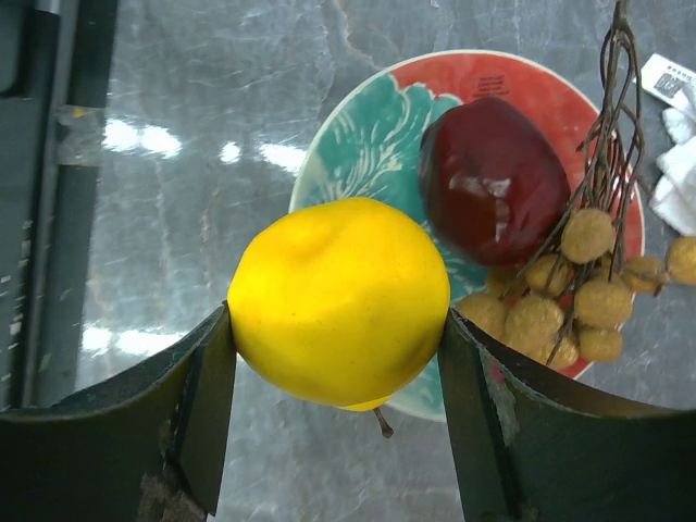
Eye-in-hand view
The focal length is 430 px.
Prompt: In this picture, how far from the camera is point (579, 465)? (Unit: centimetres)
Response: 6.1

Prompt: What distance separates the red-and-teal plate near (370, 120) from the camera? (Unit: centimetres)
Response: 24.4

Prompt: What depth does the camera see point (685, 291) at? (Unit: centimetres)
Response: 29.5

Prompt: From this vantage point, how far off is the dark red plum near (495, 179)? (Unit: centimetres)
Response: 19.7

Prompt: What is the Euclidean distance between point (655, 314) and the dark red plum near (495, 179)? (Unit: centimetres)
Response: 19.1

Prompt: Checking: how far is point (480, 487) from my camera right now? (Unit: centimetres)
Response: 10.5

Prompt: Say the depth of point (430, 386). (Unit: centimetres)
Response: 25.4

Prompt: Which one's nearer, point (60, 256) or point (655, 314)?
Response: point (60, 256)

